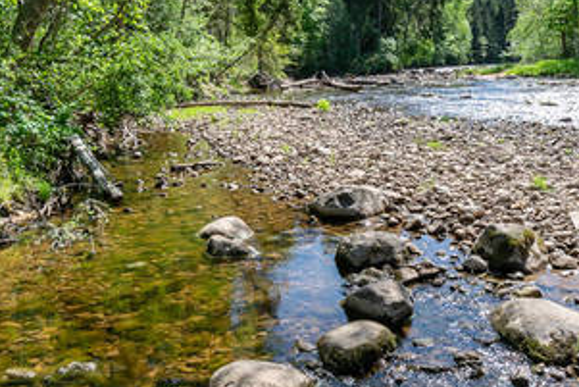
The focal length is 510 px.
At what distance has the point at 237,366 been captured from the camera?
3934 millimetres

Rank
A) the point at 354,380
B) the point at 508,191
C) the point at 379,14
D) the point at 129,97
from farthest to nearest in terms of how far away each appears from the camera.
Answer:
the point at 379,14 → the point at 129,97 → the point at 508,191 → the point at 354,380

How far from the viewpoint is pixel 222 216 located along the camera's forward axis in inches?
331

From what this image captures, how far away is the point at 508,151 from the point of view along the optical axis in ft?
37.9

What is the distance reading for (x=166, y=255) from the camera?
6.84 meters

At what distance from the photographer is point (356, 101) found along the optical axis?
26.1 metres

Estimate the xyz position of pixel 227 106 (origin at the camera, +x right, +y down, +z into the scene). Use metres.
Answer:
(-2.57, -3.76, 22.32)

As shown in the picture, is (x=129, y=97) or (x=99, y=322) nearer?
(x=99, y=322)

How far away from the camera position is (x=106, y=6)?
31.0ft

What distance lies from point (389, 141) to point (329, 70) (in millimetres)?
38668

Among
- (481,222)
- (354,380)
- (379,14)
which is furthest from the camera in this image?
(379,14)

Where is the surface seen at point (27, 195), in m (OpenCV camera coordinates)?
(-4.12, 0.03, 8.34)

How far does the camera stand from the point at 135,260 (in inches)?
263

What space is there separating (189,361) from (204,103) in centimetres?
1789

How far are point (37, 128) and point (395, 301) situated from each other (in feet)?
15.1

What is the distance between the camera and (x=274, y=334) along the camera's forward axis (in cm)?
484

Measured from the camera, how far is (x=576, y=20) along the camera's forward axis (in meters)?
40.0

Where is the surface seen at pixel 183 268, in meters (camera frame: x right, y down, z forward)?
(-1.28, 0.93, 6.39)

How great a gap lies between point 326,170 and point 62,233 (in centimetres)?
538

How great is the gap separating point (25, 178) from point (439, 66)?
5922 cm

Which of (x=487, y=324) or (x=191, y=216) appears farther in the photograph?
(x=191, y=216)

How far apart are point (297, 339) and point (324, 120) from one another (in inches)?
570

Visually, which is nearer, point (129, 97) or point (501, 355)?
point (501, 355)
